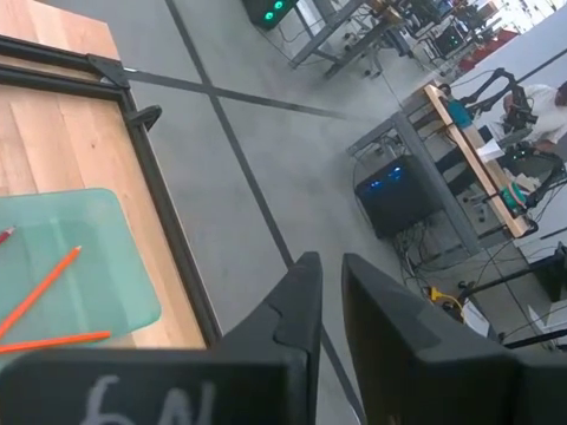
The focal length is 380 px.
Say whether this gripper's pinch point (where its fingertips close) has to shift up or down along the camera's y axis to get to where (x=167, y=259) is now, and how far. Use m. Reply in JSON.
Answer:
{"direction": "down", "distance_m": 0.053}

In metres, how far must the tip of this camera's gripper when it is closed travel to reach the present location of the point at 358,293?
0.026

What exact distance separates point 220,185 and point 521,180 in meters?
2.526

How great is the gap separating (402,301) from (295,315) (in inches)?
0.82

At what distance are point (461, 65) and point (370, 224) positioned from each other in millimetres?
2244

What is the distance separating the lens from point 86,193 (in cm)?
50.3

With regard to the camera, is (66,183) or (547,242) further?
(547,242)

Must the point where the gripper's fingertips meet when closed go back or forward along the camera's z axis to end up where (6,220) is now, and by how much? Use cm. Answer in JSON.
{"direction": "forward", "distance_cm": 34.0}

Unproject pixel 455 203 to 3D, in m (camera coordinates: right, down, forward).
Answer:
(1.316, -0.068, 2.907)

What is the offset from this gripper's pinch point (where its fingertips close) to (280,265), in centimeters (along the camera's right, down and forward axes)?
(-2.7, 26.9, 199.1)

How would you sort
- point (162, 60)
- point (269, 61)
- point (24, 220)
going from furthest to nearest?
point (269, 61) > point (162, 60) > point (24, 220)

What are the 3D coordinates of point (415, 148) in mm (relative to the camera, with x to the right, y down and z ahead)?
(1040, -509, 3005)

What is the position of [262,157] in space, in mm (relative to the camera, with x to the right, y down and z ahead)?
(-133, -355, 2482)

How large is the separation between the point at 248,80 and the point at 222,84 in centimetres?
34.2

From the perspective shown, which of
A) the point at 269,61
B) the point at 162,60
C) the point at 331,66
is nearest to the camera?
the point at 162,60

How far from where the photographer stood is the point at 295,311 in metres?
0.071

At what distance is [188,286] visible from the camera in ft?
1.918

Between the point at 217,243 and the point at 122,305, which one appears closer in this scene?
the point at 122,305

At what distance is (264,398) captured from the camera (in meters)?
0.038

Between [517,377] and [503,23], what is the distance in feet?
14.947

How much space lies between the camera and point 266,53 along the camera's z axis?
330.0 centimetres

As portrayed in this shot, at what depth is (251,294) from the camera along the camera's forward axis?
6.069 feet

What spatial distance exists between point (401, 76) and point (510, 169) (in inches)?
108.51

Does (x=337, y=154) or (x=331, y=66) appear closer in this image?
(x=337, y=154)

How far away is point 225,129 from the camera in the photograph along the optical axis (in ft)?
7.719

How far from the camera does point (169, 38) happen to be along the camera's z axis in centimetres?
242.2

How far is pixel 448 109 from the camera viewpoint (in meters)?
2.933
